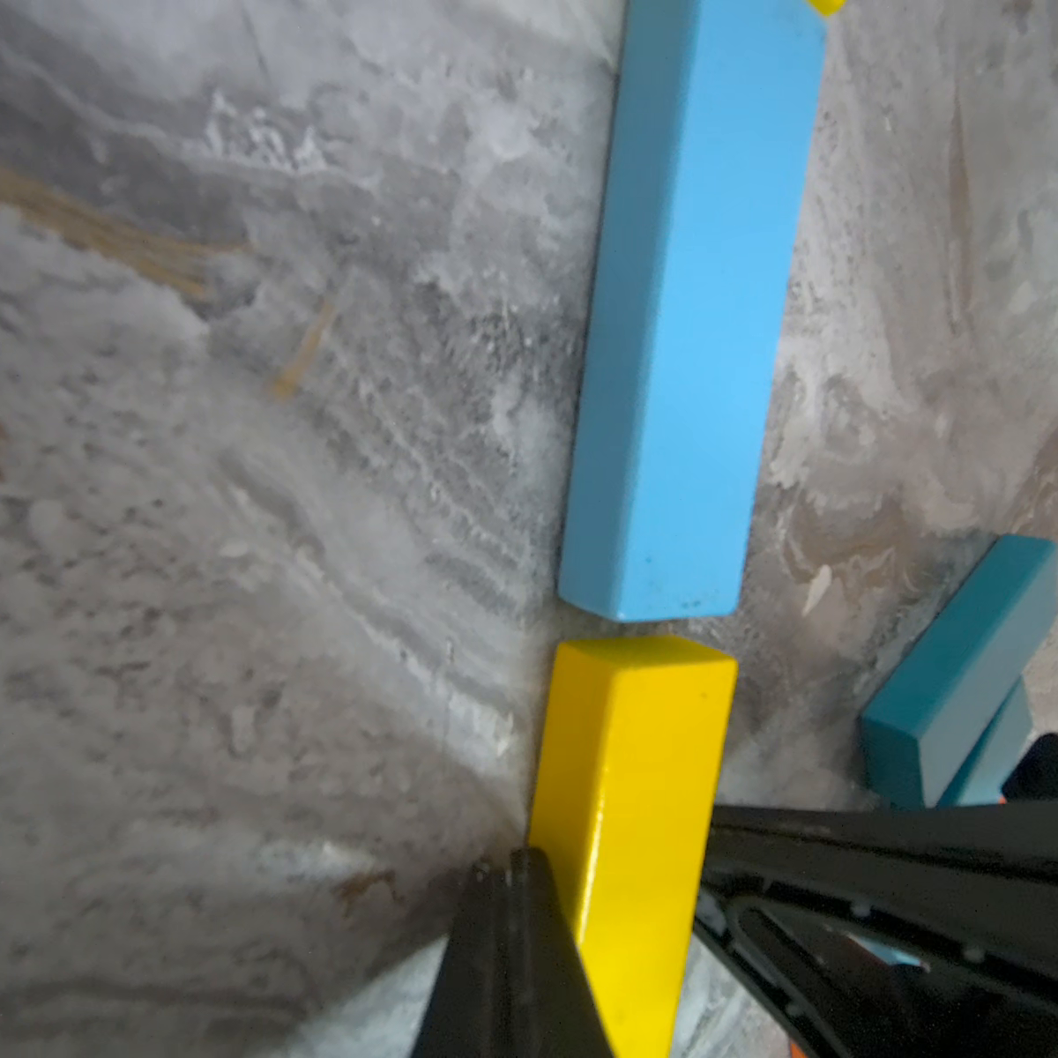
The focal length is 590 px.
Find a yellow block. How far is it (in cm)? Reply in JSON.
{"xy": [638, 699], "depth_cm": 8.6}
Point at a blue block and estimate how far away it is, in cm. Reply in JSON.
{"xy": [720, 75], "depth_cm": 7.7}
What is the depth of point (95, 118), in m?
0.06
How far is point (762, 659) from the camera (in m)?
0.13
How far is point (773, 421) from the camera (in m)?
0.12
